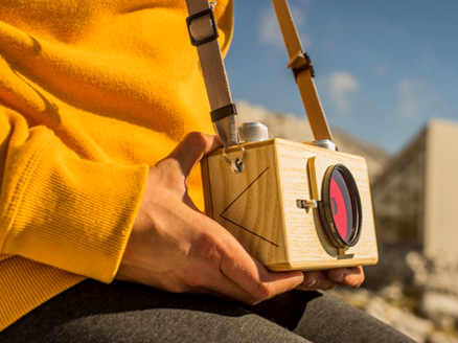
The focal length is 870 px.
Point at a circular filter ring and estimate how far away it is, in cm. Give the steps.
Pixel: (341, 206)
Endpoints: (336, 164), (345, 247)
Apparent span = sqrt((345 - 336)**2 + (247 - 164)**2) = 83 px
Actual span ~ 6.7 cm
Distance = focal length * actual span / apparent span = 870 * 6.7 / 83 = 70.2 cm
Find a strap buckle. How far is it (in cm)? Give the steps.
Pixel: (201, 26)
Endpoints: (200, 45), (203, 10)
Apparent span = sqrt((203 - 200)**2 + (45 - 10)**2) = 35 px
Actual span ~ 2.6 cm
Distance = focal length * actual span / apparent span = 870 * 2.6 / 35 = 64.6 cm
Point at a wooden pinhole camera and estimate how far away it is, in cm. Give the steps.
Pixel: (294, 205)
Endpoints: (202, 174), (373, 230)
Apparent span = sqrt((373 - 202)**2 + (230 - 174)**2) = 180 px
Actual span ~ 13.5 cm
Distance = focal length * actual span / apparent span = 870 * 13.5 / 180 = 65.2 cm
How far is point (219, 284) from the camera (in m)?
0.612
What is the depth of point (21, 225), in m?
0.564
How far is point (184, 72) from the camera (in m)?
0.695
